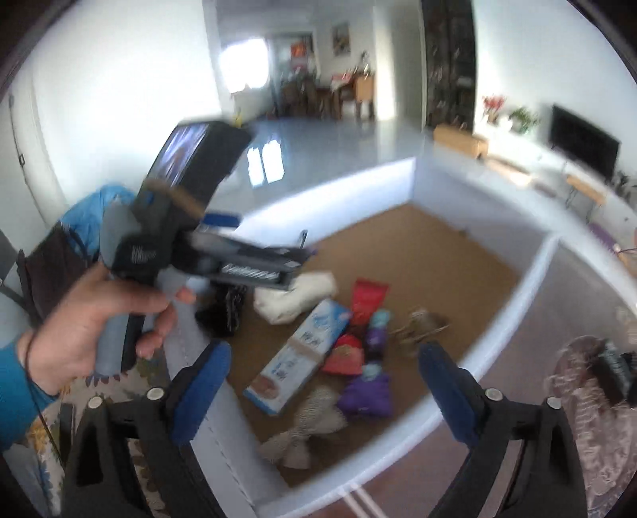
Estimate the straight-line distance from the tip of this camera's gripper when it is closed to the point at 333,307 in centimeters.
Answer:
14.4

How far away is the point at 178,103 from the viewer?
1229mm

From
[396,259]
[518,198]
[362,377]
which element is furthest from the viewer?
[518,198]

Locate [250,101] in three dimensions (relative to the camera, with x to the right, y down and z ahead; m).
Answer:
(-1.344, -3.156, 3.618)

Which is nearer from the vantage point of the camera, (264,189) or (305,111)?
(264,189)

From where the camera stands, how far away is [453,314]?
0.28 metres

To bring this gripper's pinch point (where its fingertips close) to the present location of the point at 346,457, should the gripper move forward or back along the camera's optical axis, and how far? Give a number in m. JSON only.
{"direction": "forward", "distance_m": 0.048}

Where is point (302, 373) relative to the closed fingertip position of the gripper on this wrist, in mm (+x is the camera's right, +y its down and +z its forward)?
(-22, 68, 105)

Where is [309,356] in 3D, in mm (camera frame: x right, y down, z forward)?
(-13, 89, 245)

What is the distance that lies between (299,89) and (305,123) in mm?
844

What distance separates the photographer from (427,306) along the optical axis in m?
0.30

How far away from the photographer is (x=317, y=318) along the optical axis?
0.877 ft

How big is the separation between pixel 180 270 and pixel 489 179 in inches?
100.45

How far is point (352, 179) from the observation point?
0.38 meters

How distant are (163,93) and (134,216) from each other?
6.157ft

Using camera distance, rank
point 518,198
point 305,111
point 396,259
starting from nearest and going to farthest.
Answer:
point 396,259, point 518,198, point 305,111

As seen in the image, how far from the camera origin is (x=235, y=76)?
312.3 cm

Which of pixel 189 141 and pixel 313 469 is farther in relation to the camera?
pixel 313 469

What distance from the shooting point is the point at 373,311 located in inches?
11.09

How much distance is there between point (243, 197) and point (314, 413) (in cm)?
196.3

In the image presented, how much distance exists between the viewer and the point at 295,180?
200.8 centimetres

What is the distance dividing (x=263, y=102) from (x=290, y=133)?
1349 mm

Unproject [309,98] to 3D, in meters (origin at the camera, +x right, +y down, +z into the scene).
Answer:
(-0.253, -3.163, 3.699)

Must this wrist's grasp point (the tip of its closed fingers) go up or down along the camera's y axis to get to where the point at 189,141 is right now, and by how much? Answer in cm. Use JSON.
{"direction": "up", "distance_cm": 11.3}

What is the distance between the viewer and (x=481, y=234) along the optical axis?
0.36 meters

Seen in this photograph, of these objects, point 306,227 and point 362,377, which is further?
point 306,227

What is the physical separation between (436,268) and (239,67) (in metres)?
4.81
